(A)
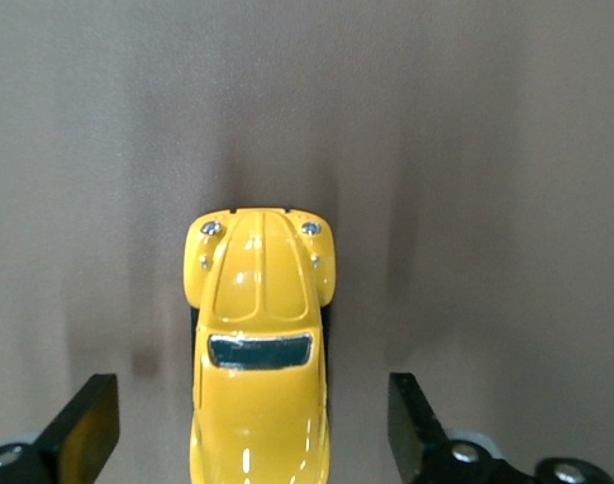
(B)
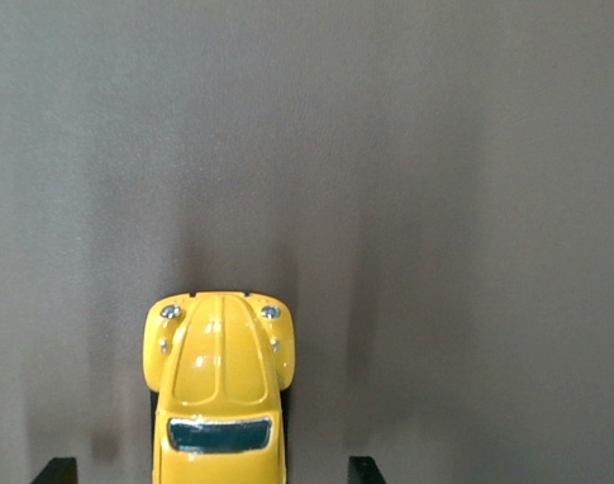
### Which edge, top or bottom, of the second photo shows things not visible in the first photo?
top

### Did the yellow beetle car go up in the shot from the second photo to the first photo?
yes

